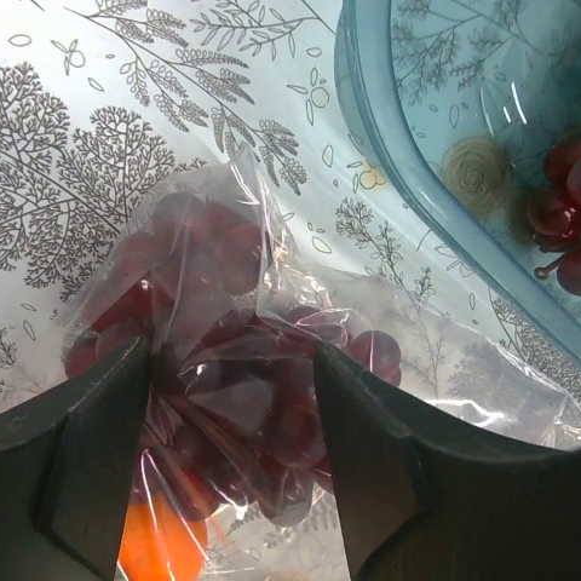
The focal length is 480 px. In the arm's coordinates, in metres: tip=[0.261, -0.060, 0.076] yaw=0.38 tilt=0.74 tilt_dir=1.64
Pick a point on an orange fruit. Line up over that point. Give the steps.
Orange fruit: pixel (162, 547)
Spot straight below the gripper: (230, 351)
Gap right in the image ~ -0.021 m
Gap up in the image ~ -0.074 m
Image right, in the arm's axes = (cos(yaw), sin(yaw)) = (cos(0.38), sin(0.38)) = (0.929, 0.371)
Image up, in the arm's axes = (-sin(yaw), cos(yaw)) = (-0.371, 0.929)
Move = gap right * image right + gap up * image up = -0.021 * (0.929, 0.371) + (-0.074) * (-0.371, 0.929) = (0.008, -0.077) m
New position = tip + move = (0.261, -0.060) + (0.008, -0.077) = (0.269, -0.137) m
Length of the move = sqrt(0.008**2 + (-0.077)**2) = 0.077 m
Already lined up (within 0.02 m)? 0.077 >= 0.02, so no
